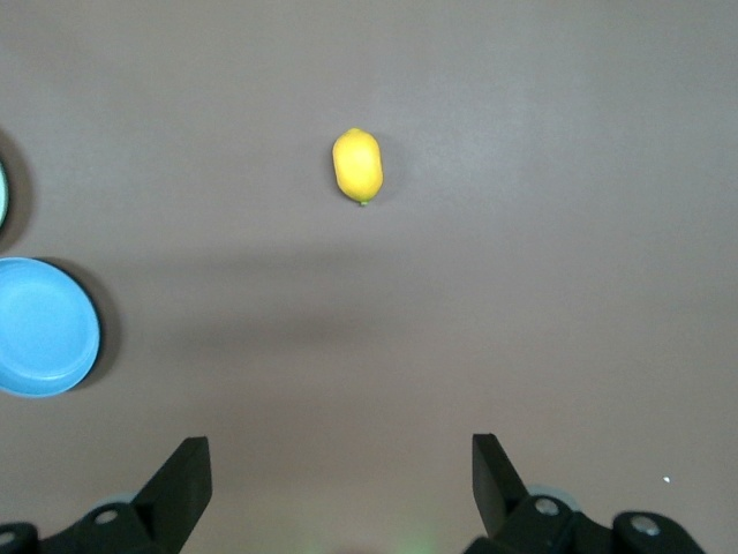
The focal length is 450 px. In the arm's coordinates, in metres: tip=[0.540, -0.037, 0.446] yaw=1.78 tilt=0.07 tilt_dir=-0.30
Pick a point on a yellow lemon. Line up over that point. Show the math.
Yellow lemon: pixel (358, 158)
Where the gripper would land: (372, 263)
Error right in the picture ≈ -0.015 m
Error up in the picture ≈ 0.134 m
Picture right, in the arm's axes = (cos(yaw), sin(yaw)) = (cos(1.78), sin(1.78)) = (-0.208, 0.978)
Picture up, in the arm's axes = (-sin(yaw), cos(yaw)) = (-0.978, -0.208)
Move = error right × picture right + error up × picture up = -0.015 × (-0.208, 0.978) + 0.134 × (-0.978, -0.208) = (-0.128, -0.043) m
New position = tip + move = (0.540, -0.037) + (-0.128, -0.043) = (0.412, -0.080) m
Distance to move = √((-0.128)² + (-0.043)²) = 0.135 m
Lined up to begin with (within 0.02 m)? 0.135 ≥ 0.02, so no
